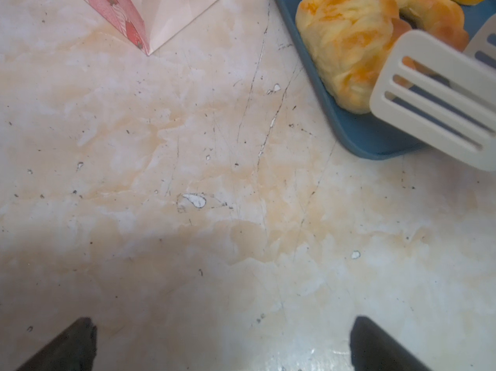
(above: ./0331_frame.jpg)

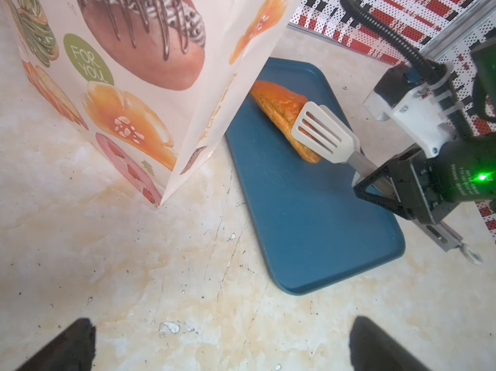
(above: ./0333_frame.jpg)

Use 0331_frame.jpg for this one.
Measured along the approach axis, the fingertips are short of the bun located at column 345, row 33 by 17 cm.
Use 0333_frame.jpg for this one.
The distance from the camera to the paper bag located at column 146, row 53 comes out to 15 cm.
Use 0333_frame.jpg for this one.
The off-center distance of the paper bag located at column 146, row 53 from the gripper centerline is 4 cm left.
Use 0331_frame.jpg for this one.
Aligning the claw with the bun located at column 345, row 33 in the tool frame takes 10 cm right and 9 cm up.
